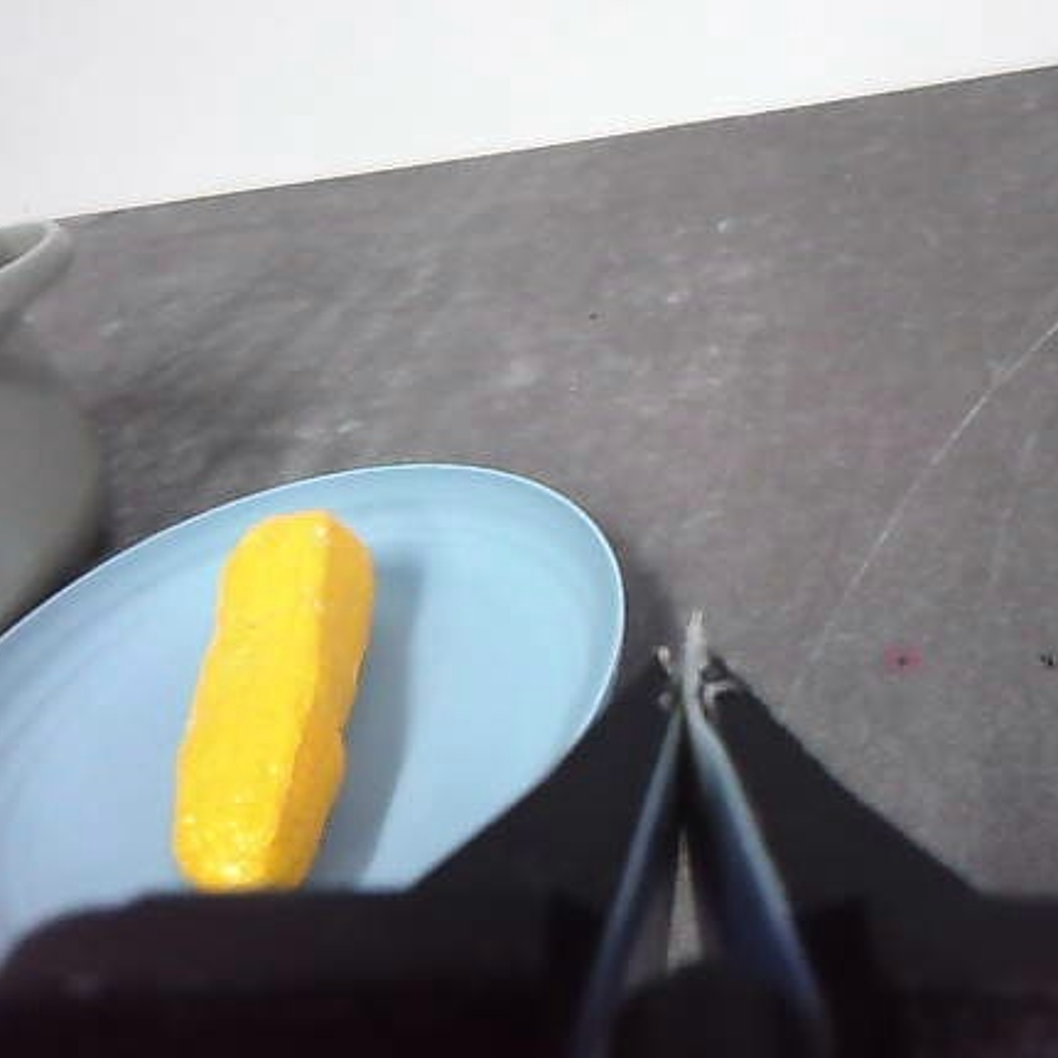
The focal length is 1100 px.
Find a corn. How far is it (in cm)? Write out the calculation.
Pixel: (271, 700)
Edges: (196, 684), (347, 720)
Size in pixels = sqrt((347 - 196)**2 + (720 - 684)**2) = 155 px
Physical size ~ 4.0 cm
Distance = focal length * physical size / size in pixels = 1100 * 4.0 / 155 = 28.4 cm
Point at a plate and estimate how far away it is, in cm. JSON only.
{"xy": [497, 592], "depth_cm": 34.5}
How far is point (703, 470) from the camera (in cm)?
39.0
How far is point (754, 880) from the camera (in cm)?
8.4
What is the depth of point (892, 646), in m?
0.300
